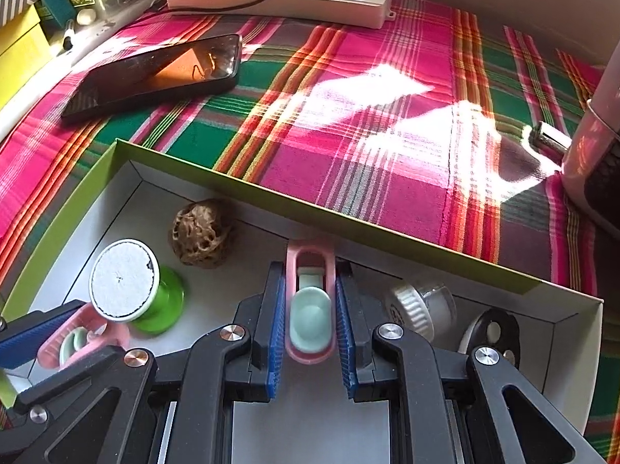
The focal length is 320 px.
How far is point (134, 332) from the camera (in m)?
0.119
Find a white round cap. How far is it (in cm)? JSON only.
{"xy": [124, 277], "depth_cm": 10.2}
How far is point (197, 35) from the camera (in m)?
0.274
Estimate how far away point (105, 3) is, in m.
0.336
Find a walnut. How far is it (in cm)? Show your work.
Position in the image: (201, 231)
Endpoints: (195, 265), (206, 200)
Size in pixels = √((206 − 195)² + (265 − 200)²) = 66 px
Real size ≈ 2.7 cm
Depth = focal length × real size ÷ size in pixels = 320 × 2.7 ÷ 66 = 13.1 cm
